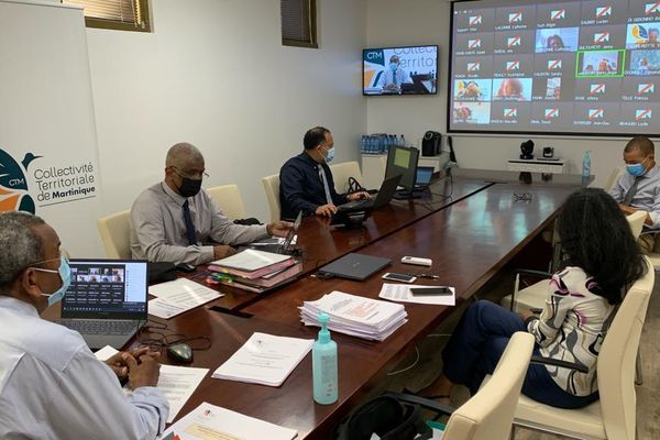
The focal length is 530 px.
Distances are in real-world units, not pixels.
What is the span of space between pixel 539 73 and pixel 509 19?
0.66 metres

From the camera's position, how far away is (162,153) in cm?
418

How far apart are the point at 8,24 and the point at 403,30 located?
465 cm

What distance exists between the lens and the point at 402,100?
21.4ft

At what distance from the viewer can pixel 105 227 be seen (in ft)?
8.35

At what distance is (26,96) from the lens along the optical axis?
9.16 ft

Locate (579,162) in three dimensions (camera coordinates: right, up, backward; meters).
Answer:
(2.66, 0.62, -5.66)

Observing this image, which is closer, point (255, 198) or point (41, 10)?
point (41, 10)

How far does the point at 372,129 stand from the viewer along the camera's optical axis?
6.84m

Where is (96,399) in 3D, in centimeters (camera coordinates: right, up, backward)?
(-46, -36, -105)

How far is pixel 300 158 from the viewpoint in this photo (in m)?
3.74

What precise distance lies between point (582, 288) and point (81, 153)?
2.73 metres

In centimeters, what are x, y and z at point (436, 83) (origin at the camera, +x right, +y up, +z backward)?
(123, 159, -618)

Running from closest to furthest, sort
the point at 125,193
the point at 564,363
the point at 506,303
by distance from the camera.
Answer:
the point at 564,363 < the point at 506,303 < the point at 125,193

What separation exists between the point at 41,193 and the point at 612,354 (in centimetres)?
283

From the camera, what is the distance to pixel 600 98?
542 centimetres

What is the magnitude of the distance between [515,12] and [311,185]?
3459mm

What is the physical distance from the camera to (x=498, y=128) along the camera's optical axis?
6000 millimetres

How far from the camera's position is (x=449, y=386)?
8.50ft

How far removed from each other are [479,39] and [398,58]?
952 mm

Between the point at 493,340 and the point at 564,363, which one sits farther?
the point at 493,340

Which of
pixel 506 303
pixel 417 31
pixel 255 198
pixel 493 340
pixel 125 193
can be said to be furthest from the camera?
pixel 417 31

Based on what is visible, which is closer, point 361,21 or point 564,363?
point 564,363
